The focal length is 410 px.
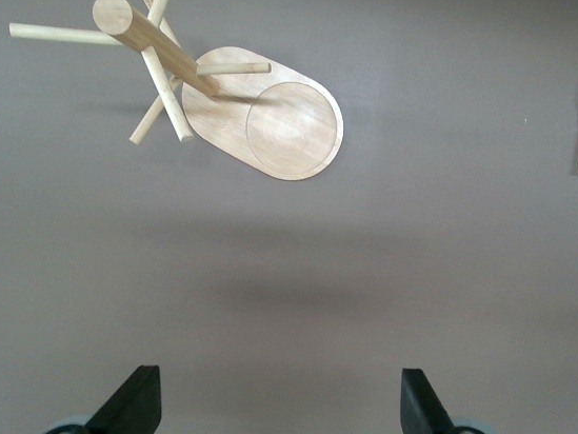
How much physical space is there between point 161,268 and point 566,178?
57.4 centimetres

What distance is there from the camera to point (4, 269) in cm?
58.0

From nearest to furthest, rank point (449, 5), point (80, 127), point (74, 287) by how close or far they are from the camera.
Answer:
1. point (449, 5)
2. point (80, 127)
3. point (74, 287)

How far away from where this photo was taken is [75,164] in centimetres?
55.5

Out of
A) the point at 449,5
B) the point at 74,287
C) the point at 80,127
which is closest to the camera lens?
the point at 449,5

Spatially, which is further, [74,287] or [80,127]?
[74,287]

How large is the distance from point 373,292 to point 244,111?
0.30 metres

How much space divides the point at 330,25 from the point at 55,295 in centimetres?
52.4

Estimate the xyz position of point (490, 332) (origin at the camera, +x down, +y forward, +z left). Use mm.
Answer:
(169, 578, -294)

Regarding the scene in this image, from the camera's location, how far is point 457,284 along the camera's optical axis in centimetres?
56.8

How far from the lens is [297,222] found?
0.56 meters

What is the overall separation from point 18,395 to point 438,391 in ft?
2.03

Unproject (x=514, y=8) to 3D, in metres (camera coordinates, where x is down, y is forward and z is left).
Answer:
(-0.267, 0.508, -0.290)

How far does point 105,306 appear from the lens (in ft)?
1.92

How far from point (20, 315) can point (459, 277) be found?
2.048ft

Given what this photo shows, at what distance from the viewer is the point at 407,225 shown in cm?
55.7

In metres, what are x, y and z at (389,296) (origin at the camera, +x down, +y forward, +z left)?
(0.113, 0.573, -0.142)

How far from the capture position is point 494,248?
558 mm

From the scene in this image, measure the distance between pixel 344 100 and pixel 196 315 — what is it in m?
0.36

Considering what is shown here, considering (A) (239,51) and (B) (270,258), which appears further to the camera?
(B) (270,258)

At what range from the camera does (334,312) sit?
0.58 m

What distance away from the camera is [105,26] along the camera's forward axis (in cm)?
25.6

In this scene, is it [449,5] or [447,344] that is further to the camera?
[447,344]
